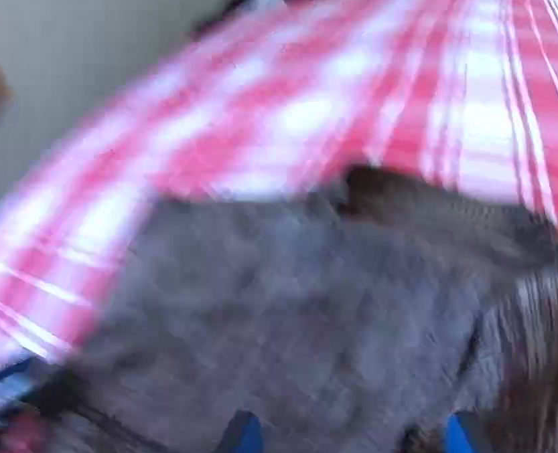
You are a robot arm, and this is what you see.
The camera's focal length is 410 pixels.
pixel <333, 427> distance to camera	0.157 m.
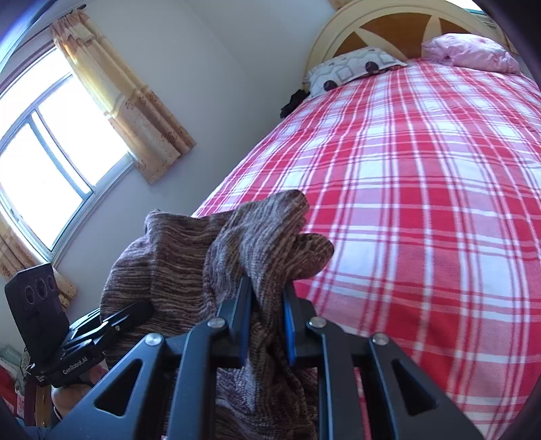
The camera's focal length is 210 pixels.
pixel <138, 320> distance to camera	0.154 m.
